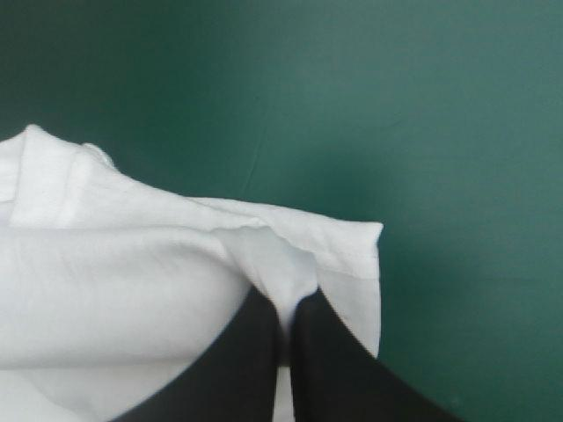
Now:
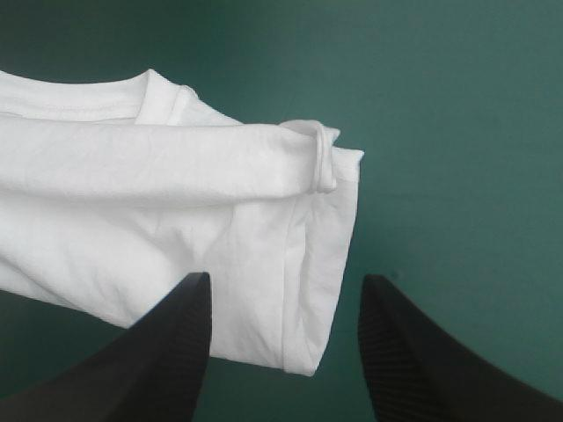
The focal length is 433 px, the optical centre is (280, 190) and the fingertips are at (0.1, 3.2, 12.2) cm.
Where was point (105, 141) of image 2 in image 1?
out of view
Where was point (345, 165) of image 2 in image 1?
[353, 252]
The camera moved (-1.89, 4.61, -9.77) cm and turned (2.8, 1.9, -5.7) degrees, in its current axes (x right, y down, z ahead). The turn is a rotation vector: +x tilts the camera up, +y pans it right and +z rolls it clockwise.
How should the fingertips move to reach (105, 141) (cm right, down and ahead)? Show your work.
Match in image 1: out of view, so can't triangulate
Depth: about 24.9 cm
Right of the camera = (x - centre x) * depth / focal length = (105 - 280) * 24.9 / 433 = -10.1 cm
Down from the camera = (y - centre y) * depth / focal length = (141 - 190) * 24.9 / 433 = -2.8 cm
Offset = (right, down, depth) - fingertips = (-10.1, -2.8, 24.9) - (0.1, 3.2, 12.2) = (-10.2, -6.0, 12.7) cm
Would closing now pinch that exact spot? no
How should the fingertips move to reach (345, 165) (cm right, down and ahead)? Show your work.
Match in image 1: (353, 252)
Lens distortion: small
Without the rotation = (353, 252) rotated by (-2.8, -1.9, 5.7) degrees = (331, 280)
Shift in y = 280 - 165 = 115 px
Pixels from centre = 280 - 190 = 90 px
Depth = (focal length * move down - pixels from centre * move ahead) / shift = (433 * 4.61 - 90 * (-9.77)) / 115 = (1996.13 - (-879.3)) / 115 = 2875.43 / 115 = 25.0 cm
Right of the camera = (x - centre x) * depth / focal length = (345 - 280) * 25.0 / 433 = 3.8 cm
Down from the camera = (y - centre y) * depth / focal length = (165 - 190) * 25.0 / 433 = -1.4 cm
Offset = (right, down, depth) - fingertips = (3.8, -1.4, 25.0) - (0.1, 3.2, 12.2) = (3.7, -4.6, 12.8) cm
Would closing now pinch that exact spot? no
